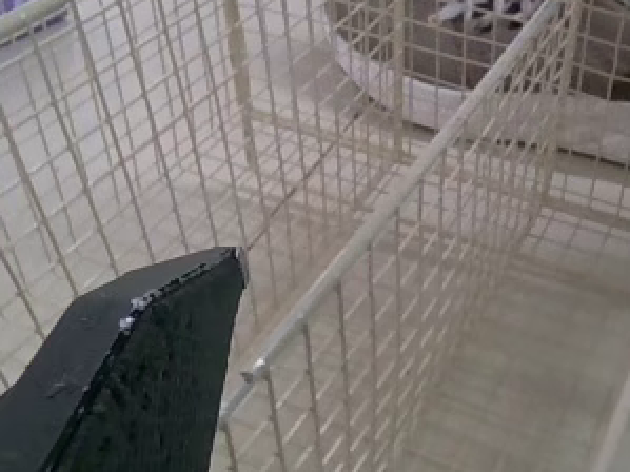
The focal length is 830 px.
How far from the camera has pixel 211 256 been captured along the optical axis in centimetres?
9.4

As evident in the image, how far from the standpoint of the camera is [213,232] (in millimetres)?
393

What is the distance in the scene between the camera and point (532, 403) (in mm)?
315

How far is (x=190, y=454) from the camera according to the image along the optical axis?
8.6 centimetres

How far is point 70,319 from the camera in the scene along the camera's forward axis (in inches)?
3.12

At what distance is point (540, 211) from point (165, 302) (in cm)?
33.5

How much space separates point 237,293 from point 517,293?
27.7 cm

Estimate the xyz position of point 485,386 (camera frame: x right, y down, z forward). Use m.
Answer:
(0.067, 0.059, 0.324)

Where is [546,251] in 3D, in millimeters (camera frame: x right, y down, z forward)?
(106, 7, 374)

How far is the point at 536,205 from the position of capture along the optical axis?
386 millimetres

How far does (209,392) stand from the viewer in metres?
0.091

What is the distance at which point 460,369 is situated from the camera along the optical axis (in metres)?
0.332

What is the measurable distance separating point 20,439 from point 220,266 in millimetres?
33

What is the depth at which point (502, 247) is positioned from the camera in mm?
365

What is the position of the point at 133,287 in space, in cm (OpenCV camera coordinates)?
(-1.7, 0.5, 8.2)
